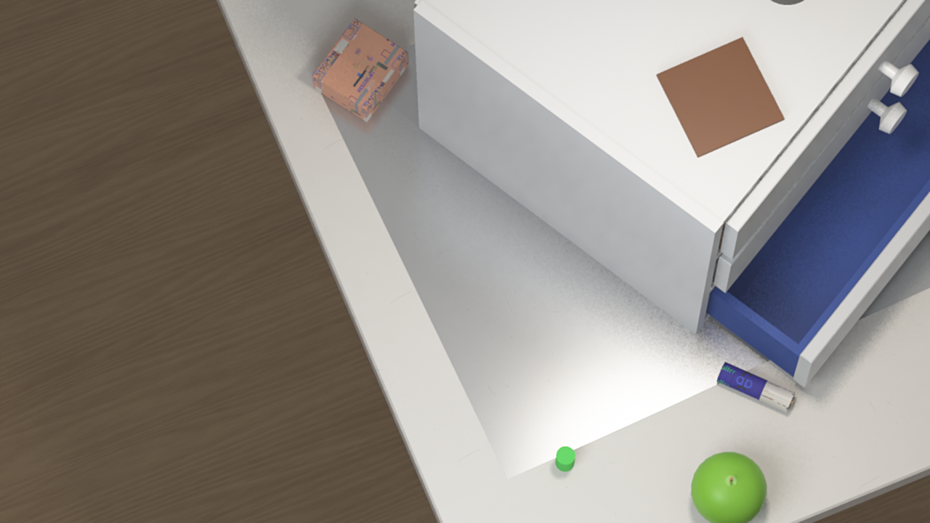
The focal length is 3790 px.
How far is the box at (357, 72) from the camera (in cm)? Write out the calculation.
Real size ≈ 7.0 cm
Opposite edges: (336, 102), (384, 37)
Size in the image = √((384 − 336)² + (102 − 37)²) = 81 px
Distance from the camera = focal length × real size / size in the image = 3790 × 7.0 / 81 = 327.5 cm
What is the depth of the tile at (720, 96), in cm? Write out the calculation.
Real size ≈ 7.6 cm
Opposite edges: (678, 118), (762, 75)
Size in the image = √((762 − 678)² + (118 − 75)²) = 94 px
Distance from the camera = focal length × real size / size in the image = 3790 × 7.6 / 94 = 306.4 cm
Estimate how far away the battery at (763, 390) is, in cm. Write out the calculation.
Real size ≈ 6.6 cm
Opposite edges: (720, 371), (792, 403)
Size in the image = √((792 − 720)² + (403 − 371)²) = 79 px
Distance from the camera = focal length × real size / size in the image = 3790 × 6.6 / 79 = 316.6 cm
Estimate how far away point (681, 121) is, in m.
2.975
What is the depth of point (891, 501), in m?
3.963
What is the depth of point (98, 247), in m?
4.051
